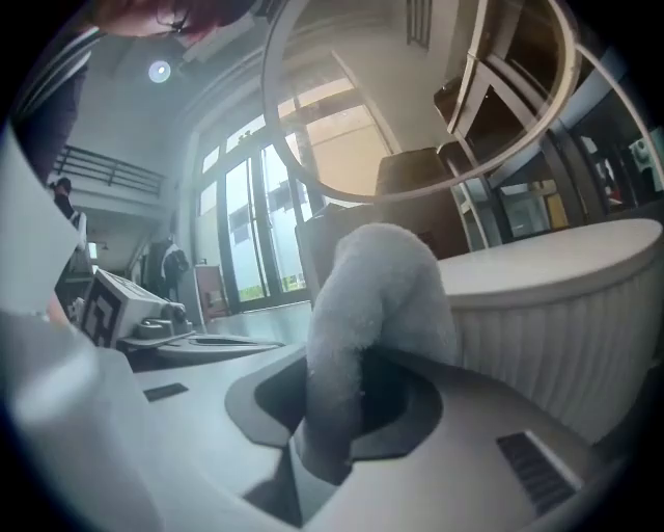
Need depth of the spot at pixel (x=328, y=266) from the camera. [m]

Depth: 0.659 m.

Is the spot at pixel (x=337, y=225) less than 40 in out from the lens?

Yes.

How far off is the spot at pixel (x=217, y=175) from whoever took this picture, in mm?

It's roughly 2303 mm from the lens.

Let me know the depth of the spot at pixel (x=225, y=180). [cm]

Somewhere near 223.7 cm.

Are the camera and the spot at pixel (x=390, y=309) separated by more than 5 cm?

Yes.

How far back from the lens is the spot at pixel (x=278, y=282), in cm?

Close to 191.8 cm.

